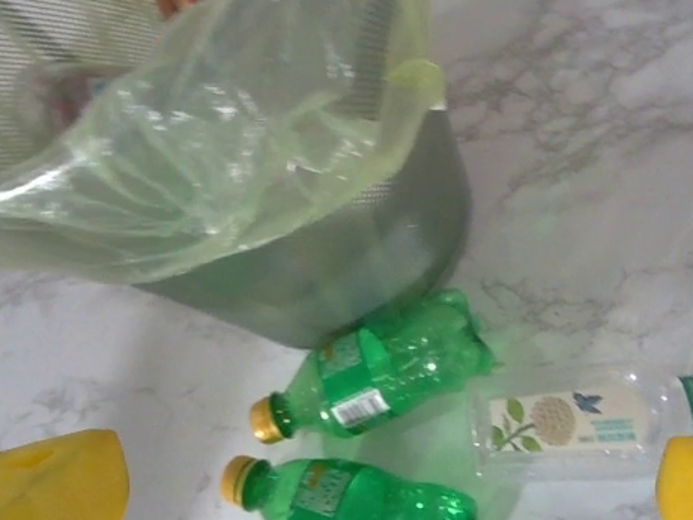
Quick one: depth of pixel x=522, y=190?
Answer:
about 42.5 cm
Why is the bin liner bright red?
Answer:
It isn't red; it's pale yellow-green.
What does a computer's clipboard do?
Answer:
It temporarily holds text or other data you have copied or cut so that you can paste it elsewhere.
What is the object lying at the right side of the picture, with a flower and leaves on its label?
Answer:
It is a clear plastic bottle lying on its side.
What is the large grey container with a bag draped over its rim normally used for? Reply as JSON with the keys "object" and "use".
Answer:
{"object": "trash bin", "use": "holding rubbish until it is thrown out"}
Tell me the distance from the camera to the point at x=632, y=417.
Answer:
about 28.8 cm
